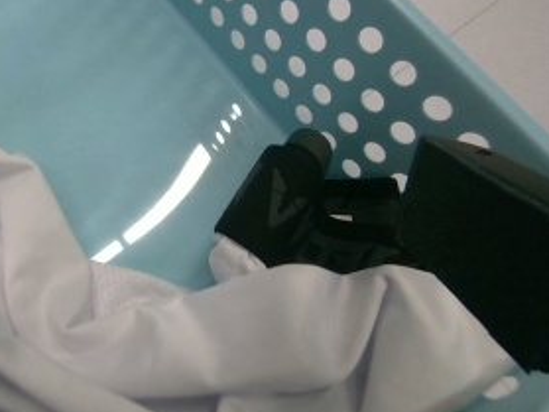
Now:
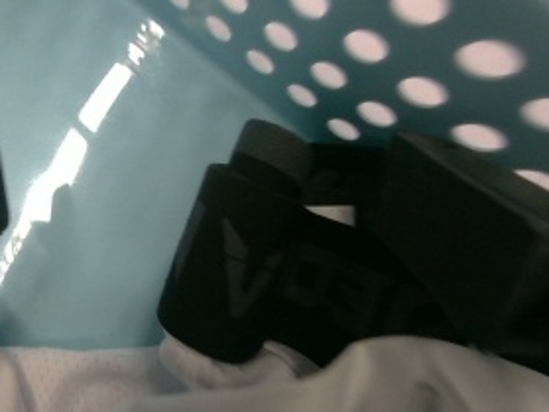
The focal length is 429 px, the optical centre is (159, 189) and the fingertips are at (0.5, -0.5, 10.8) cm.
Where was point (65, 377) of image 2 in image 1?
[124, 286]
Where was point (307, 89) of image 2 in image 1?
[331, 136]
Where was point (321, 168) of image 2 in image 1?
[334, 196]
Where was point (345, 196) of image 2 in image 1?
[347, 210]
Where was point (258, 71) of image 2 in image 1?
[301, 123]
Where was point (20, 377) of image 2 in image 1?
[92, 278]
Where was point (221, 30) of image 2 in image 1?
[283, 89]
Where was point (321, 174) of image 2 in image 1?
[332, 199]
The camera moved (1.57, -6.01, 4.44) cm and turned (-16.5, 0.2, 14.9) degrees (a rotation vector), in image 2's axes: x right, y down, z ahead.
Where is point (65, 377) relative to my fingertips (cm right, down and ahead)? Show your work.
Same point in image 1: (124, 286)
Lens distortion: small
With the camera's turn undone = (124, 286) rotated by (16.5, -0.2, -14.9) degrees = (133, 168)
Disparity in y = 168 - 377 = -209 px
Pixels from centre = 168 - 189 = -21 px
Depth = (focal length * move down - pixels from centre * move ahead) / disparity = (429 * (-6.01) - (-21) * 4.44) / (-209) = (-2578.29 - (-93.24)) / (-209) = -2485.05 / (-209) = 11.9 cm
Right of the camera = (x - centre x) * depth / focal length = (65 - 159) * 11.9 / 429 = -2.6 cm
Down from the camera = (y - centre y) * depth / focal length = (377 - 189) * 11.9 / 429 = 5.2 cm
From the fingertips = (right, down, depth) - fingertips = (-2.6, 5.2, 11.9) - (0.5, -0.5, 10.8) = (-3.1, 5.7, 1.1) cm
If I closed now, would that point be between the fingertips? no
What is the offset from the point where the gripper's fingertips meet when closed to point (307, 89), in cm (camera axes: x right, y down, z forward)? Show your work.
Same point in image 1: (331, 136)
Lens distortion: small
With the camera's turn undone = (331, 136) rotated by (16.5, -0.2, -14.9) degrees = (308, -45)
Disparity in y = -45 - 89 = -134 px
Pixels from centre = -45 - 189 = -234 px
Depth = (focal length * move down - pixels from centre * move ahead) / disparity = (429 * (-6.01) - (-234) * 4.44) / (-134) = (-2578.29 - (-1038.96)) / (-134) = -1539.33 / (-134) = 11.5 cm
Right of the camera = (x - centre x) * depth / focal length = (307 - 159) * 11.5 / 429 = 4.0 cm
Down from the camera = (y - centre y) * depth / focal length = (89 - 189) * 11.5 / 429 = -2.7 cm
From the fingertips = (right, down, depth) - fingertips = (4.0, -2.7, 11.5) - (0.5, -0.5, 10.8) = (3.5, -2.2, 0.7) cm
If I closed now, would that point be between the fingertips? no
